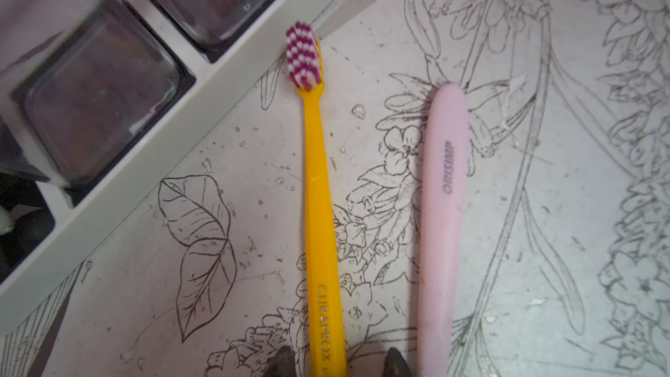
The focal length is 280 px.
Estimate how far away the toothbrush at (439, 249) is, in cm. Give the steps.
Physical span ~ 1.3 cm
Edges: (420, 248), (459, 250)
Span in pixels = sqrt((459 - 420)**2 + (250 - 248)**2) = 39 px
Distance from the camera = focal length * physical span / span in pixels = 280 * 1.3 / 39 = 9.3 cm
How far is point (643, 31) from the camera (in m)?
0.10
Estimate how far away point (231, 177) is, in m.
0.12
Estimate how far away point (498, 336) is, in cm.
9.4
